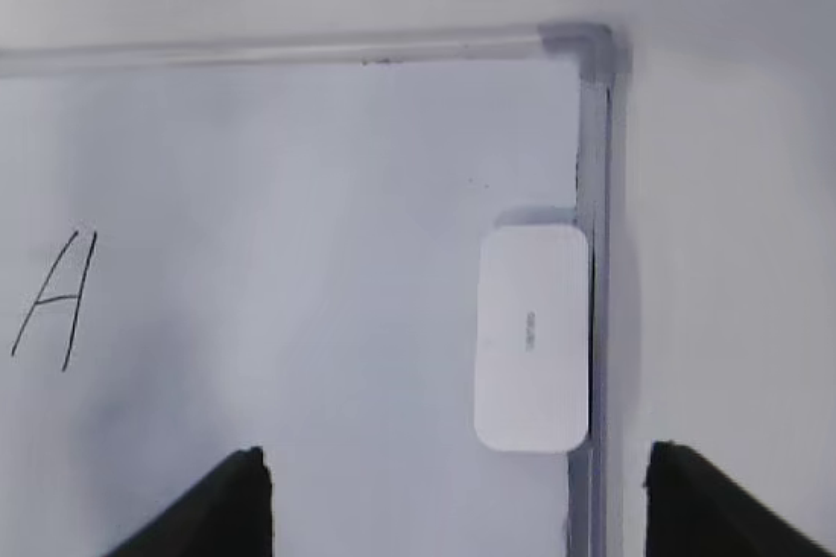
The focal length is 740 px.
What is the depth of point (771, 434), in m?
0.42
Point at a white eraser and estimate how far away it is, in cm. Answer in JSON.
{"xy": [534, 277], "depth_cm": 41.8}
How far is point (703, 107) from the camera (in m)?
0.47
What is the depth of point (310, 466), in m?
0.45
